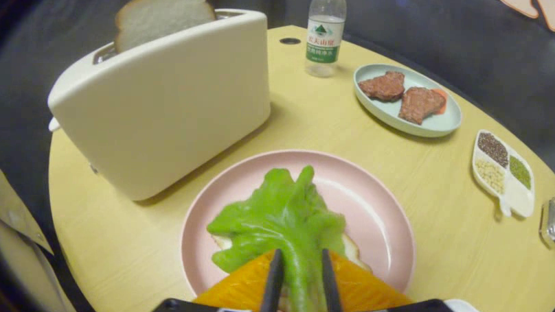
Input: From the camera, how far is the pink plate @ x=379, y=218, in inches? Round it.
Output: 8 in.
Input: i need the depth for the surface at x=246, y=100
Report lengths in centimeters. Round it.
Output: 24 cm.
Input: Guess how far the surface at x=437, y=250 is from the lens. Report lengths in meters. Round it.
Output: 0.19 m.
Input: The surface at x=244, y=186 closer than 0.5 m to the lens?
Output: Yes.
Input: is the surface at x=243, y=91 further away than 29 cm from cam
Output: No.
